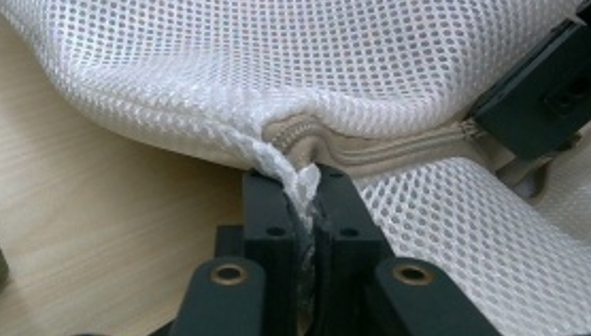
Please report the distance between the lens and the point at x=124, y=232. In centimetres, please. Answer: Looking through the camera, the point at x=124, y=232 is about 19 centimetres away.
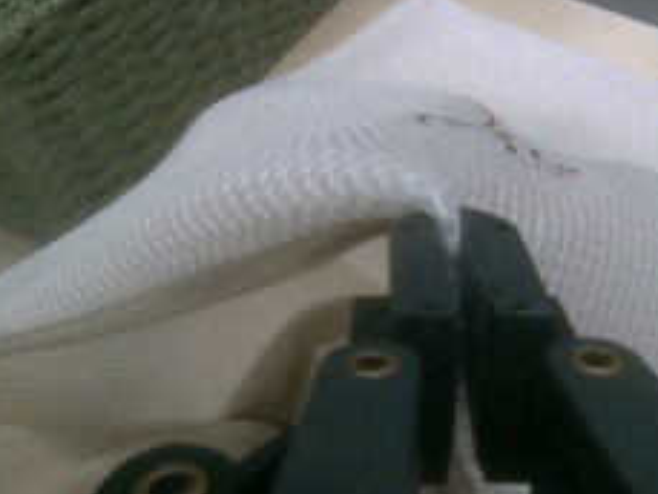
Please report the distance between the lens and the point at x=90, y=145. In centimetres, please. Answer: Looking through the camera, the point at x=90, y=145 is about 30 centimetres away.
